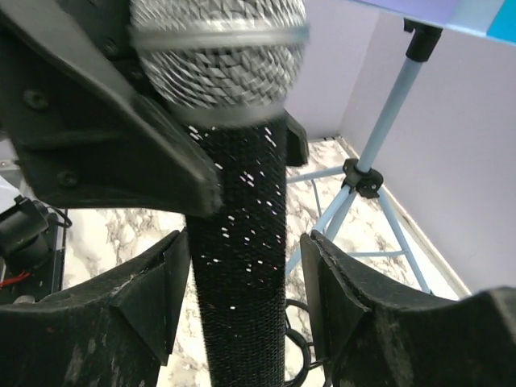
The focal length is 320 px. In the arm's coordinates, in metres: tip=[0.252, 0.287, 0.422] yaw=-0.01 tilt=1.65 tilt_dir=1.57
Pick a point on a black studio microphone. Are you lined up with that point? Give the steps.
Black studio microphone: at (222, 60)
Spot straight below the gripper: (248, 237)
Error right in the image ~ -0.017 m
Error up in the image ~ -0.010 m, ignoring height (the point only appears above the landing spot because of the viewpoint)
Image right, in the arm's axes = (cos(yaw), sin(yaw)) = (cos(-0.01), sin(-0.01)) = (1.000, -0.010)
Image up, in the arm's axes = (-sin(yaw), cos(yaw)) = (0.010, 1.000)
Move = error right * image right + error up * image up = -0.017 * (1.000, -0.010) + (-0.010) * (0.010, 1.000) = (-0.017, -0.010) m
Target = tip + move = (0.252, 0.287) + (-0.017, -0.010) = (0.235, 0.277) m
Distance to move = sqrt((-0.017)**2 + (-0.010)**2) = 0.01972 m
Lined up (within 0.02 m)? 0.01972 < 0.02, so yes
